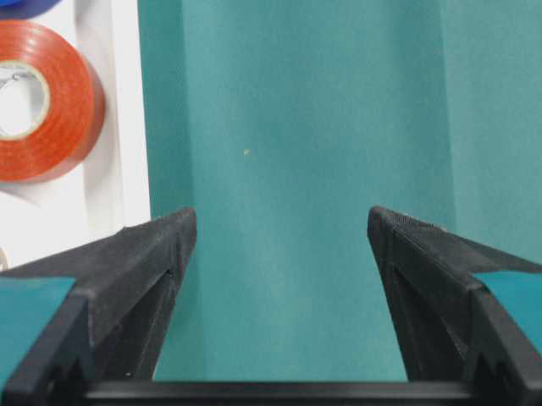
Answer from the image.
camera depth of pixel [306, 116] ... 0.257 m
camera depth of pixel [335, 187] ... 0.254 m
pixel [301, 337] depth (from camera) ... 0.250 m
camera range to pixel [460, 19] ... 0.256 m
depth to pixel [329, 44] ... 0.259 m
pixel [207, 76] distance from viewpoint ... 0.260 m
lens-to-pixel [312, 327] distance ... 0.250 m
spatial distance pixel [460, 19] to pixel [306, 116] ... 0.087 m
